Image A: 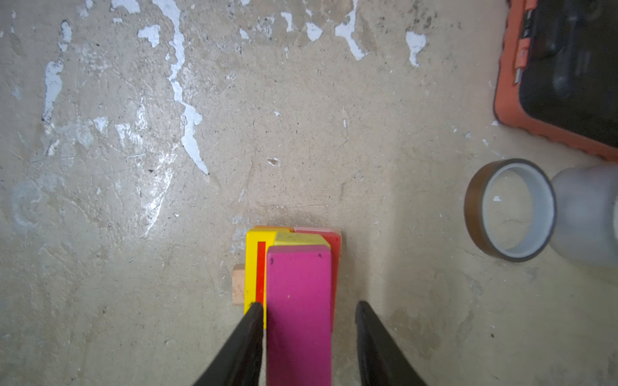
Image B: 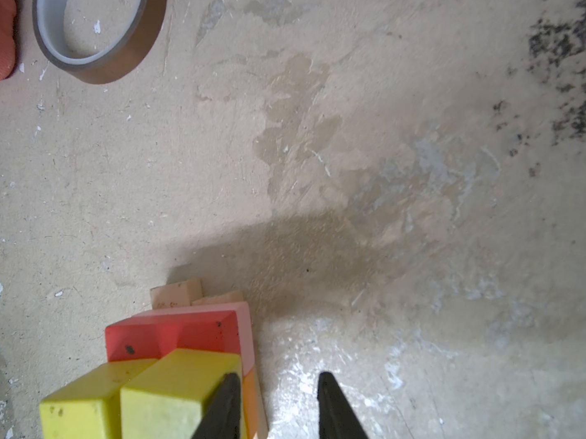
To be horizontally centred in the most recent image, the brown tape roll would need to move right.
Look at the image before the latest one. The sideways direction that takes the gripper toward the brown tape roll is right.
